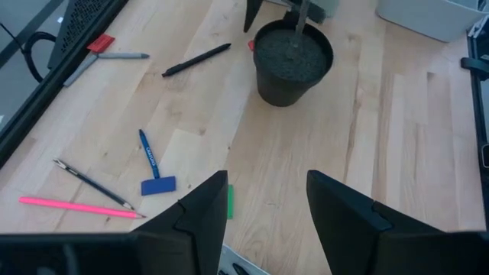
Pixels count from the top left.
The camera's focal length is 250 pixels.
Can you tell me the distance from the gripper's fingers to the blue stick at (x=147, y=150)? Use meters. Reply in plain English. The straight-line distance between the gripper tips and the blue stick at (x=147, y=150) is 0.314 m.
How far forward must the end effector still travel before its fingertips come level with the dark thin stick at (x=92, y=183)? Use meters. Reply in plain English. The axial distance from the jaws to the dark thin stick at (x=92, y=183) is 0.213 m.
Calculate the tool-frame translation, excluding approach, that aligns the gripper with the dark thin stick at (x=92, y=183). Use meters. Reply in plain English. The sideways and vertical offset from the gripper's axis to the dark thin stick at (x=92, y=183) is 0.233 m to the left and 0.124 m down.
With 0.4 m more along my pointing direction, would I still be short of the pink pencil at (x=76, y=206)? Reply YES or NO. NO.
The blue eraser at (x=157, y=186) closer than 0.2 m to the fingertips? Reply YES or NO. NO.
